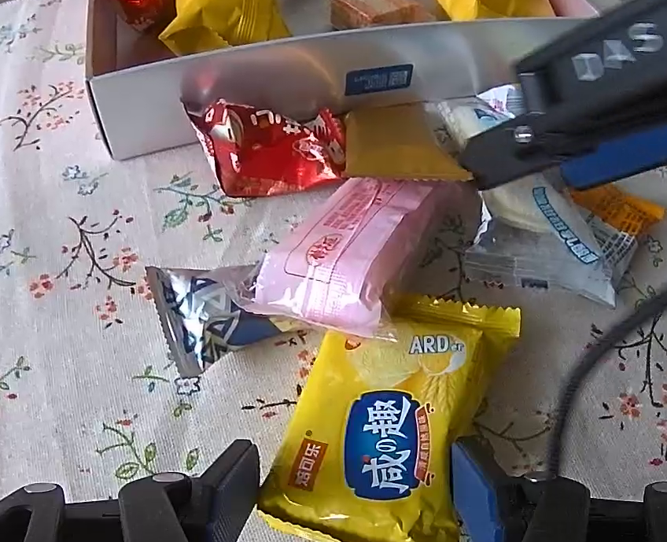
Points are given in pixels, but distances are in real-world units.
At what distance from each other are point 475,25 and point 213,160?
0.132 m

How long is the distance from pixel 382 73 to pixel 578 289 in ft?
0.417

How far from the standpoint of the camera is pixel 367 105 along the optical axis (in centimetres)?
26.6

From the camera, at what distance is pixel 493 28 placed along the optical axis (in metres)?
0.249

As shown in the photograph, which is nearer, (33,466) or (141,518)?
(141,518)

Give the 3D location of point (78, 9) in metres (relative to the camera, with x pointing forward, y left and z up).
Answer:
(0.335, 0.169, 0.174)

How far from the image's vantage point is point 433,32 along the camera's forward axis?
0.797 feet

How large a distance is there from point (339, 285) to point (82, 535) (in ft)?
0.318

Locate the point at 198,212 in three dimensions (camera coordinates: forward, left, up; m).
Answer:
(0.235, 0.055, 0.024)

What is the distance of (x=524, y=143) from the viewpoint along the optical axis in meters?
0.138

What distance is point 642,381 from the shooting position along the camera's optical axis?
0.625 ft

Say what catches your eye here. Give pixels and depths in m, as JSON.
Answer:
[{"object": "red packet", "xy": [271, 145], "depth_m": 0.226}, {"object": "yellow snack packet", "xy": [381, 436], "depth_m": 0.150}, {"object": "pink-lined box", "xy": [138, 113], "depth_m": 0.233}]

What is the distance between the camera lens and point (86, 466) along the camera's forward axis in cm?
17.1

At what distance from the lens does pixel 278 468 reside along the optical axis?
6.01 inches

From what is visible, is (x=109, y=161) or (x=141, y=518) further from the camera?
(x=109, y=161)

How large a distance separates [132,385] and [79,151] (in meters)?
0.127

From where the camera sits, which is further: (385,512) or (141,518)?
(385,512)

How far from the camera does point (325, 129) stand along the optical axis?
9.58 inches
